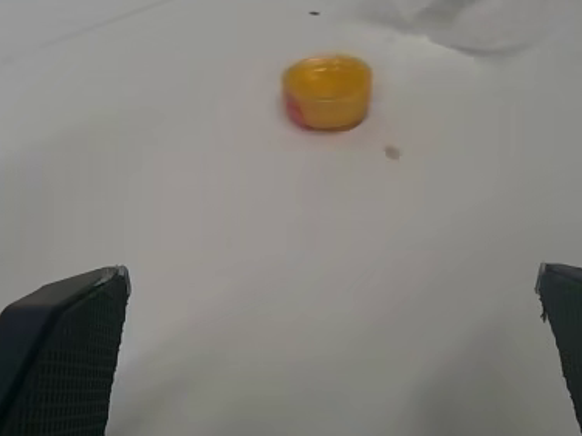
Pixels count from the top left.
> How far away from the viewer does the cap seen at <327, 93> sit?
0.203 metres
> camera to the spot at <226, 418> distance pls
0.126 metres
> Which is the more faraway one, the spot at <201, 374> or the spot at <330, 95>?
the spot at <330, 95>
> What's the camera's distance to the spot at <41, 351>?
0.068 metres
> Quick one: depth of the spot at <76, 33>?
0.236 metres
